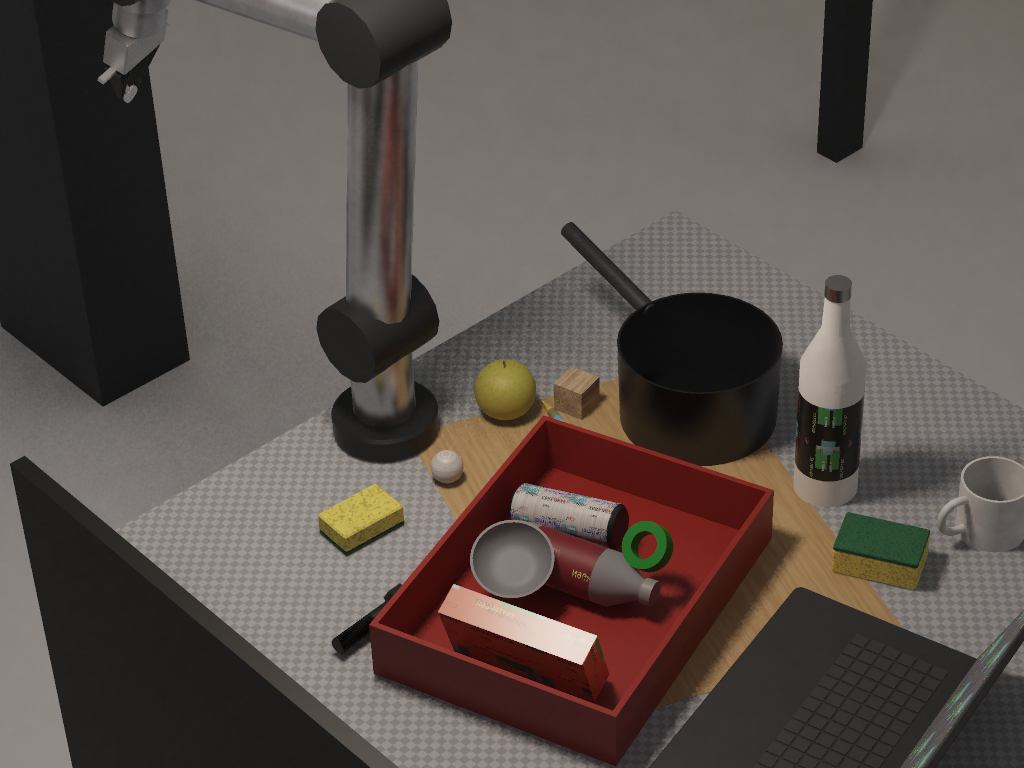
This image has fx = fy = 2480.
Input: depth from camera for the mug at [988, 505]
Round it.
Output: 281 cm
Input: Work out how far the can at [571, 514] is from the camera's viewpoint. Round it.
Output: 284 cm
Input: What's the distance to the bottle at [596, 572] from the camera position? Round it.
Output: 276 cm
